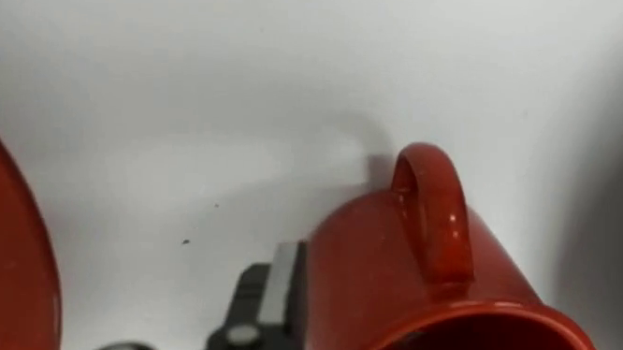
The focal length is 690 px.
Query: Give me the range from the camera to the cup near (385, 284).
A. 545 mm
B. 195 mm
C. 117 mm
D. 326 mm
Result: B
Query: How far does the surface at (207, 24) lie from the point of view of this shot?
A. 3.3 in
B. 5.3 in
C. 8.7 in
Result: C
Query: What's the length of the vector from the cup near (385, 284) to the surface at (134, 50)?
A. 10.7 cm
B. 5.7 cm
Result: A
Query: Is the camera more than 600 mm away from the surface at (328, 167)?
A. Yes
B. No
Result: B
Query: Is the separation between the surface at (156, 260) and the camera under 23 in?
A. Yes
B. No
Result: A
